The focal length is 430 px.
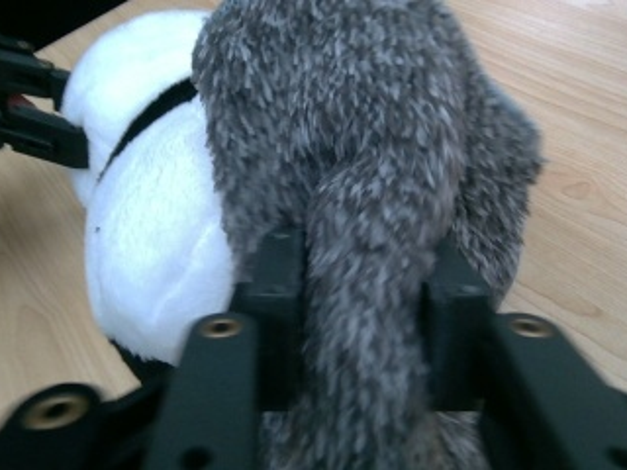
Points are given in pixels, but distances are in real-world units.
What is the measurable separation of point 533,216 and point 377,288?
0.610 feet

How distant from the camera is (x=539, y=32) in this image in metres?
0.315

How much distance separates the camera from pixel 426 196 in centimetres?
8.5

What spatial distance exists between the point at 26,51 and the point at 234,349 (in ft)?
0.887

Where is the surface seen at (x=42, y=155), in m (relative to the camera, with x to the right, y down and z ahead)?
(-0.136, -0.040, 0.211)

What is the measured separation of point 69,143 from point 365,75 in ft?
0.581

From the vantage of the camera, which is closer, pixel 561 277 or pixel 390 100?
pixel 390 100

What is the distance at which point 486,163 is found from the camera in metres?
0.114

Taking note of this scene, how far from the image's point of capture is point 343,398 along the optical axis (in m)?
0.075

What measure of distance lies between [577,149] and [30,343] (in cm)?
34.1

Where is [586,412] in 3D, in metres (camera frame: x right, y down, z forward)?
(0.034, 0.022, 0.052)

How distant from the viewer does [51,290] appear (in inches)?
10.50

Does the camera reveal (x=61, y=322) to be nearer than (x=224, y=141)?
No

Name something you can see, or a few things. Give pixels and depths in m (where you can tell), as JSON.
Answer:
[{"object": "grey furry toy", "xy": [361, 147], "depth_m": 0.090}, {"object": "panda plush", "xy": [144, 224]}]

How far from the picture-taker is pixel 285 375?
0.075 meters

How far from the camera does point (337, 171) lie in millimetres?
92

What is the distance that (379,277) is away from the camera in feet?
0.262

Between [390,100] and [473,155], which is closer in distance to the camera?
[390,100]
